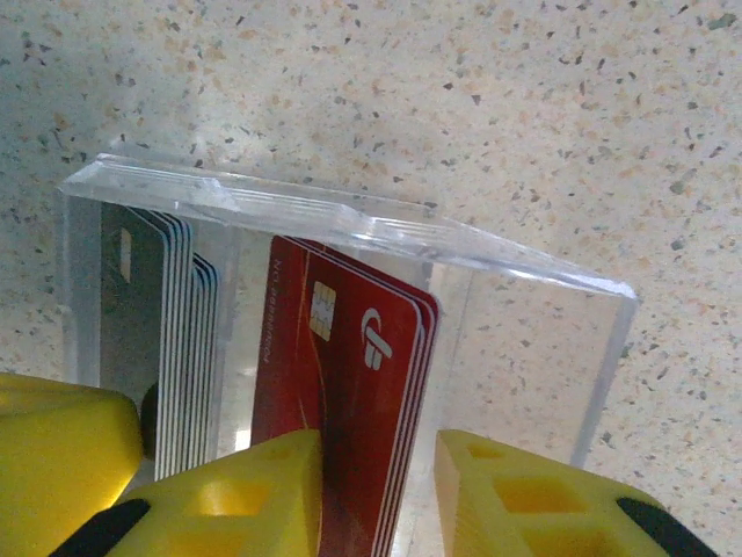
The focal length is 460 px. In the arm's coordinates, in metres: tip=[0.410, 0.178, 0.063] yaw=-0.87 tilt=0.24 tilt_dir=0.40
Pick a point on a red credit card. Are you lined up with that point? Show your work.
Red credit card: pixel (343, 341)
Going straight down, the gripper lands at: (379, 451)
Error right in the picture ≈ -0.007 m
Error up in the picture ≈ 0.023 m
Picture right, in the arm's axes = (cos(yaw), sin(yaw)) = (cos(-0.87), sin(-0.87)) = (0.645, -0.764)
Picture up, in the arm's axes = (-sin(yaw), cos(yaw)) = (0.764, 0.645)
Move = error right * picture right + error up * picture up = -0.007 * (0.645, -0.764) + 0.023 * (0.764, 0.645) = (0.013, 0.020) m
Target = tip + move = (0.410, 0.178) + (0.013, 0.020) = (0.423, 0.198) m
Distance to move = sqrt(0.013^2 + 0.020^2) = 0.024 m
Lined up (within 0.02 m)? 0.024 >= 0.02, so no
